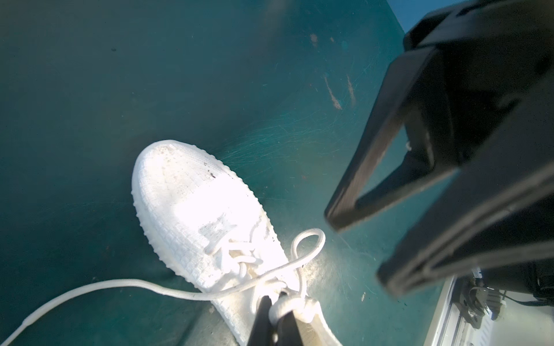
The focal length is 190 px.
Input: distance camera the point at (x=363, y=18)
Roughly is fine.
Output: around 38 cm
Input: How far back from the lens is the point at (x=246, y=217)? Roughly is fine.
Output: around 17 cm
Input: Compared with the point at (x=103, y=47), is the point at (x=229, y=249) closer to the camera? (Y/N)
Output: Y
Input: Give the depth of the point at (x=294, y=139) relative to the camera. Roughly is fine.
Output: around 25 cm
Input: Does the point at (x=110, y=144) or the point at (x=376, y=327) sit farther from the camera?
Output: the point at (x=376, y=327)
Input: Say how far the point at (x=229, y=249) is from the point at (x=376, y=327). Roughly is fine.
Output: around 23 cm
Input: dist the point at (x=246, y=217) to the point at (x=110, y=144)? Roughly is fine.
Output: around 13 cm
